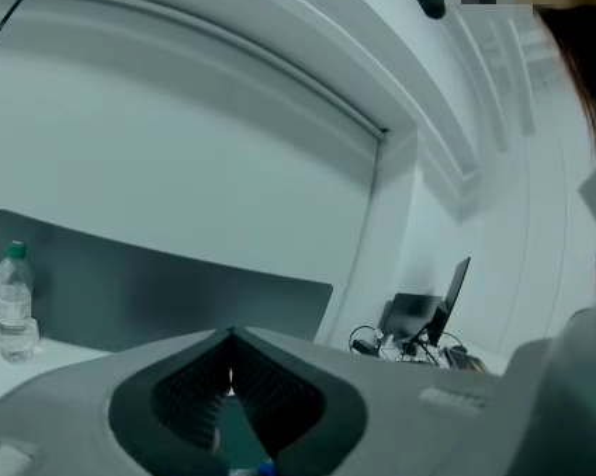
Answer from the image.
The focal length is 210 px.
The surface at (307,238): more than 15 in from the lens or not?

Yes

From this vantage point, how far off is the surface at (356,104), in inches?

37.6

Tell me how far it is between the surface at (316,322) and the surface at (280,230). I need it in inches.

14.2

What's the camera depth reading for the surface at (354,295), in inches?

42.1

What's the extra depth of the surface at (333,195) beyond the surface at (280,230), in inches?

5.7

